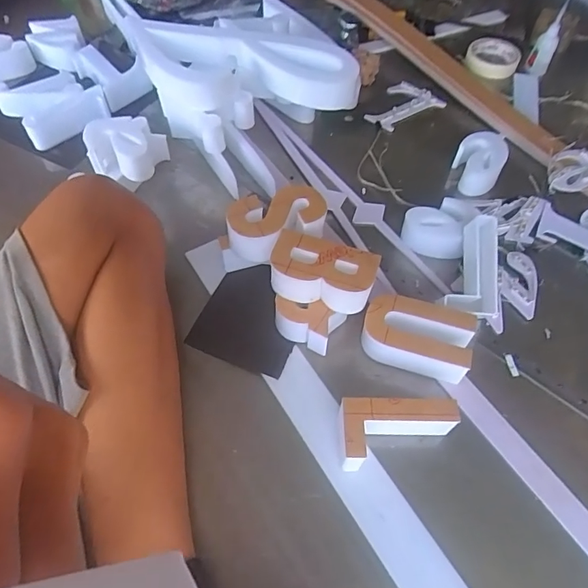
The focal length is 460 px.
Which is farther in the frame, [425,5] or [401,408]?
[425,5]

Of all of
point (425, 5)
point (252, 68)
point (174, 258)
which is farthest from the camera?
point (425, 5)

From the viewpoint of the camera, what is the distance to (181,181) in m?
0.685

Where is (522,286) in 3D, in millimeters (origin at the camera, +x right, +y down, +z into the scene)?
(275, -9, 558)

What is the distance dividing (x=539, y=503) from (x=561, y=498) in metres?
0.023

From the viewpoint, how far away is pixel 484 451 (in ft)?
1.512

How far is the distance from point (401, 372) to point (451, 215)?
217 mm

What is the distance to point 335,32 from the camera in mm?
849

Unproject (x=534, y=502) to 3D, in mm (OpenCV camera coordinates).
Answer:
(223, 193, 430)

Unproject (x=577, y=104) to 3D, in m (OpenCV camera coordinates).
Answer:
(0.474, -0.317, 0.777)

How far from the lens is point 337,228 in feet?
2.074

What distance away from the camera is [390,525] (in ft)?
1.385

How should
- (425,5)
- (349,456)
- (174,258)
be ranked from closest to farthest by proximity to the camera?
(349,456) → (174,258) → (425,5)

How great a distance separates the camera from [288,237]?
19.52 inches

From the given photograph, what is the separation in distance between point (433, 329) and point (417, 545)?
0.200 metres

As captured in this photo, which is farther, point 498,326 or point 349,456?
point 498,326

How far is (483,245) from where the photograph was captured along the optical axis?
1.739 ft

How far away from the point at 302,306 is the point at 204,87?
32.4cm

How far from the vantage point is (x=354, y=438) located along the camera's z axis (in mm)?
418

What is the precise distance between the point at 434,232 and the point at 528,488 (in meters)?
0.296

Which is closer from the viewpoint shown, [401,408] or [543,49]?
[401,408]

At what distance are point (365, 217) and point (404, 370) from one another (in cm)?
22.9

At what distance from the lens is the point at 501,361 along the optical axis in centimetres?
51.1
